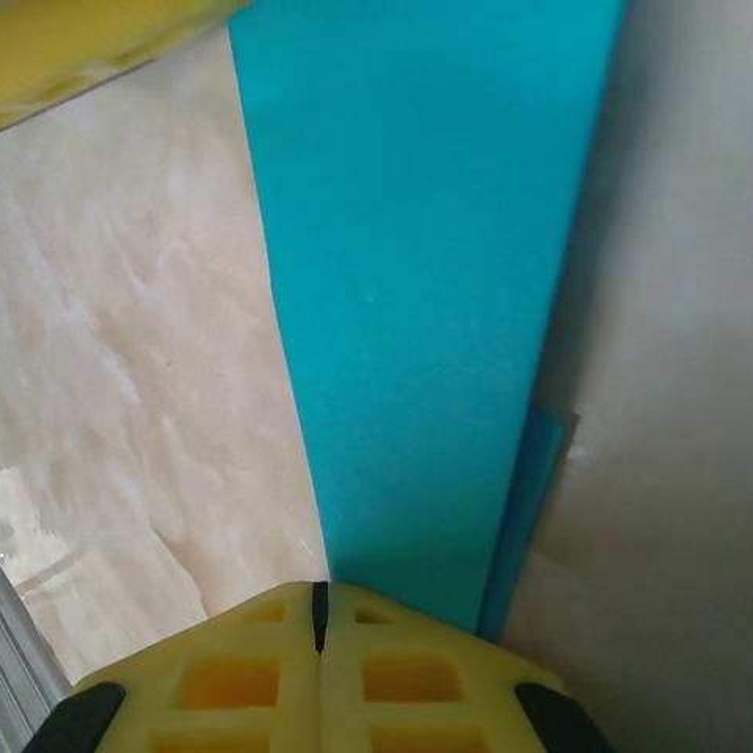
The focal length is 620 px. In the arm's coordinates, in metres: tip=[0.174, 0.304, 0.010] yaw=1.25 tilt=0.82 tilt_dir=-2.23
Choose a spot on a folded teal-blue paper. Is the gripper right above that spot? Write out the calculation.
Folded teal-blue paper: at (430, 314)
Going straight down, the gripper lands at: (339, 607)
Gap right in the image ≈ 0.017 m
Gap up in the image ≈ 0.047 m
Image right, in the arm's axes = (cos(yaw), sin(yaw)) = (cos(1.25), sin(1.25)) = (0.315, 0.949)
Image up, in the arm's axes = (-sin(yaw), cos(yaw)) = (-0.949, 0.315)
Move = gap right × image right + gap up × image up = 0.017 × (0.315, 0.949) + 0.047 × (-0.949, 0.315) = (-0.039, 0.031) m
Goal = tip + move = (0.174, 0.304) + (-0.039, 0.031) = (0.135, 0.335) m
Distance to move = √((-0.039)² + 0.031²) = 0.050 m
Lined up (within 0.02 m)? 0.050 ≥ 0.02, so no
